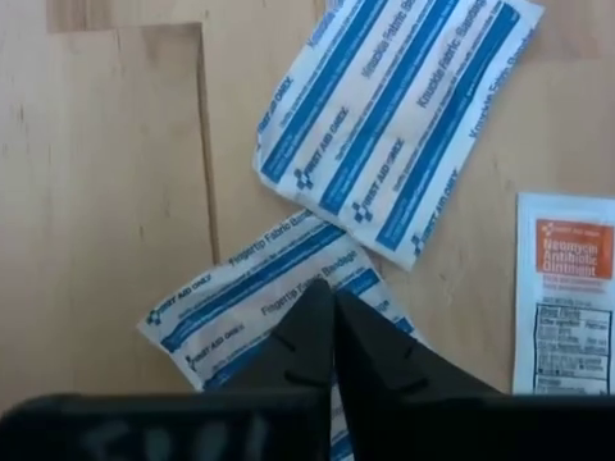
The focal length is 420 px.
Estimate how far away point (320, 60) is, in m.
0.115
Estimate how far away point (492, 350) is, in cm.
10.9
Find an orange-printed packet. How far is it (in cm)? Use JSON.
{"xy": [575, 301], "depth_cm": 11.0}
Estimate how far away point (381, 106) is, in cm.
11.4
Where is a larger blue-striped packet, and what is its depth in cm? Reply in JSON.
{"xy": [396, 115], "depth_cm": 11.4}
